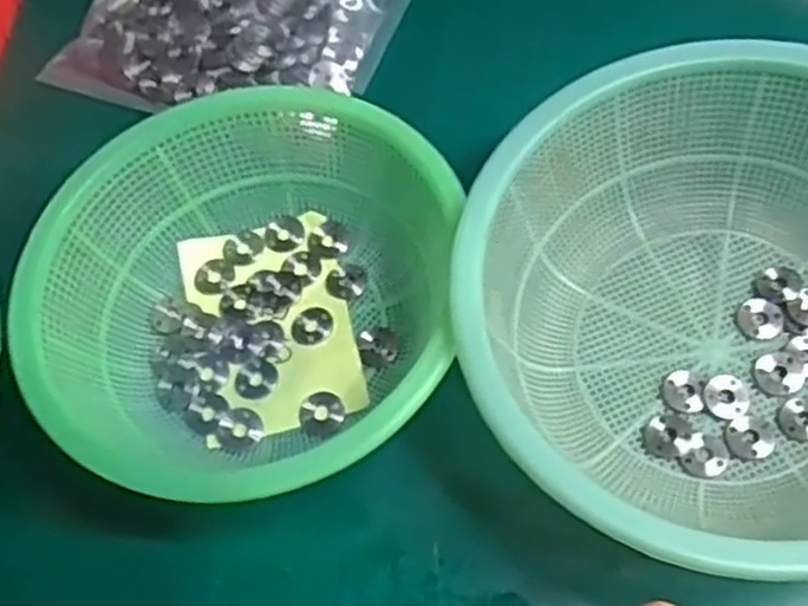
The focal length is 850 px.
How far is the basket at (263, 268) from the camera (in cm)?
32.2
